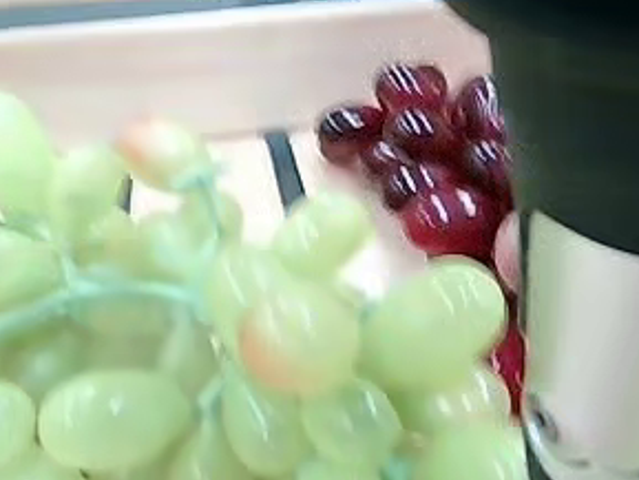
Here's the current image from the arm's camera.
How far is the surface at x=438, y=226 to the surface at x=32, y=34? No need to be exact. Write numbers in words. nineteen centimetres
Tell me the distance from the viewpoint to the surface at x=164, y=392. No need to be exact. Write numbers in words. seventeen centimetres
If I'm looking through this camera, how far away is the surface at x=357, y=118? No need to be exact. Write numbers in words. thirty centimetres
Say which is more distant from the camera: the surface at x=615, y=124 or the surface at x=438, y=226. the surface at x=438, y=226
How far back from the lens is the surface at x=321, y=38? No need to be exact. Write numbers in words. thirty-one centimetres
Estimate the distance from the camera to the surface at x=32, y=34. No need to be exact. Write numbers in words. twenty-nine centimetres
